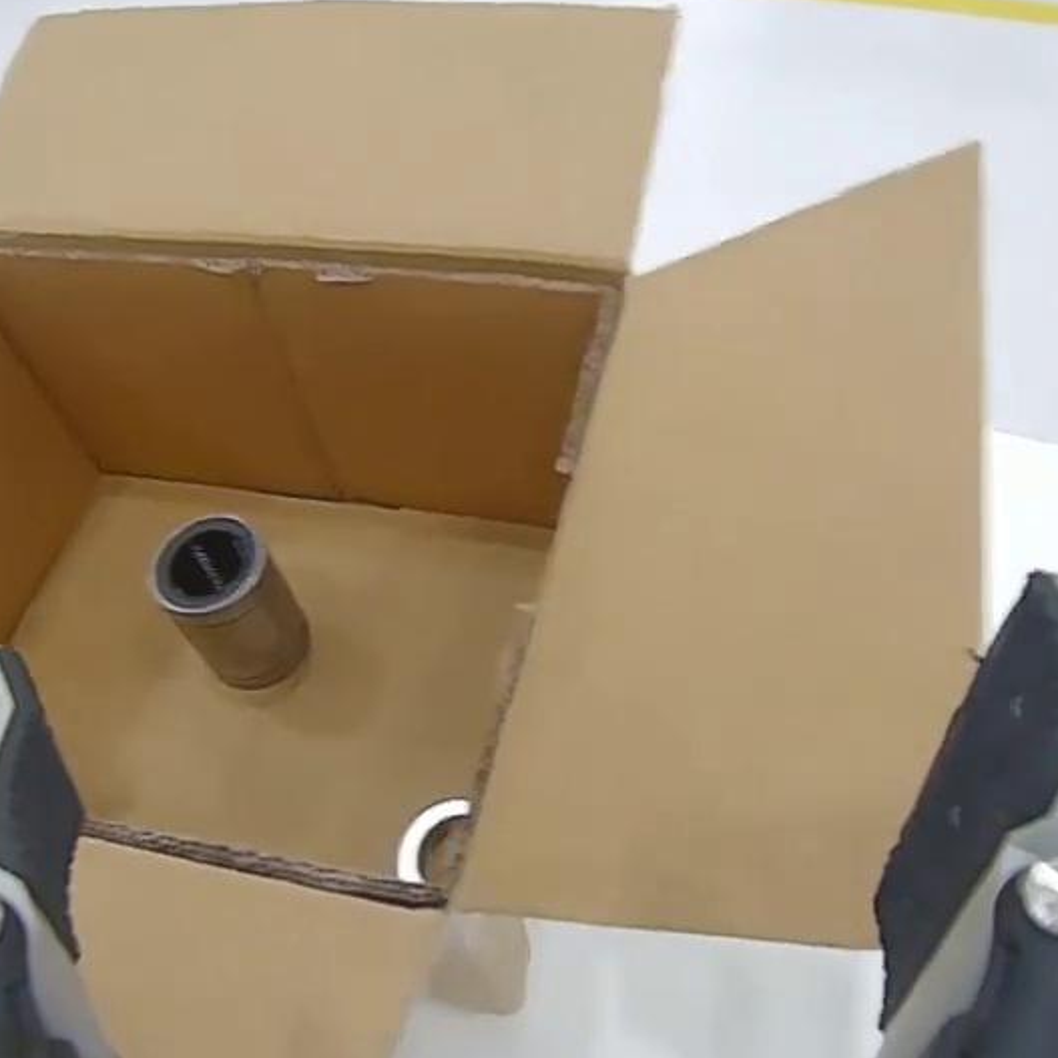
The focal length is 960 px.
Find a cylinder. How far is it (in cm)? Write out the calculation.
Pixel: (235, 599)
Endpoints: (180, 527), (280, 683)
Apparent size = √((280 - 180)² + (683 - 527)²) = 185 px
True size ≈ 8.3 cm
Depth = focal length · true size / apparent size = 960 · 8.3 / 185 = 43.1 cm
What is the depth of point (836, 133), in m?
1.655
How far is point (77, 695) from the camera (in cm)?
45.7
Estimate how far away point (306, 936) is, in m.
0.231
